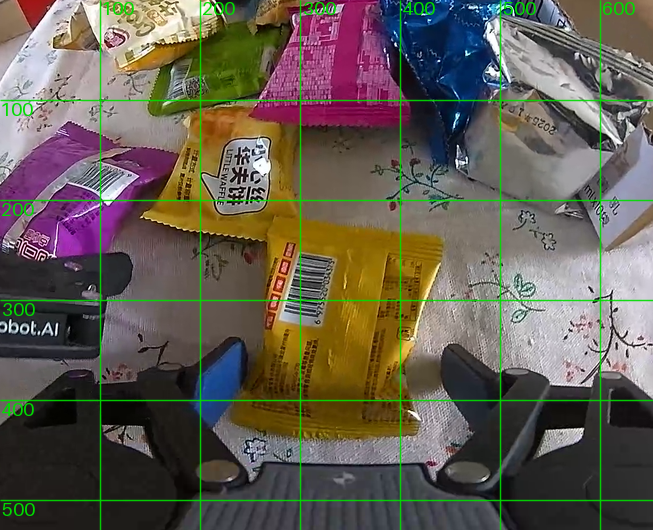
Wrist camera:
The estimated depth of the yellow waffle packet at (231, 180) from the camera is 178 millimeters.
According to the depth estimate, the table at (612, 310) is 159 millimeters from the camera.
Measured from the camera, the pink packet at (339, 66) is 169 millimeters away.
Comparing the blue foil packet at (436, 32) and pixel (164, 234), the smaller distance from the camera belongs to the blue foil packet at (436, 32).
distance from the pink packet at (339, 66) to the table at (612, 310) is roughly 165 millimeters
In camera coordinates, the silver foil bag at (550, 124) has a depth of 136 millimeters.
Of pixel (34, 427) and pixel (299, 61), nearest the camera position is pixel (34, 427).
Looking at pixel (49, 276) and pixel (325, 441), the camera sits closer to pixel (49, 276).
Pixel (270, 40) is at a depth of 208 millimeters.
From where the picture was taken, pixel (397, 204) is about 182 millimeters away.
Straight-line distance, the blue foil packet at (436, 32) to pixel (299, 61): 61 millimeters.
